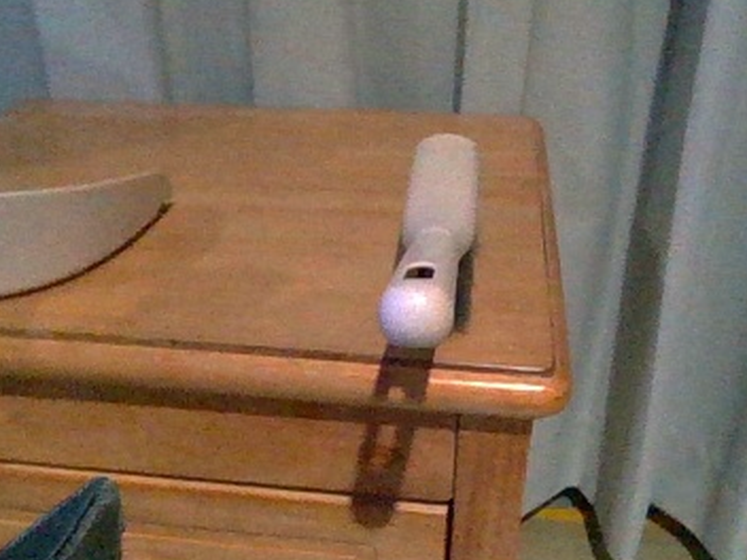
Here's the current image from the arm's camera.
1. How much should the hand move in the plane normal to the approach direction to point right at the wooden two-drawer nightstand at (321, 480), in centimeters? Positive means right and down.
(-4.6, 23.2)
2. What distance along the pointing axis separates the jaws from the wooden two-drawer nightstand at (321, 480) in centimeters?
27.5
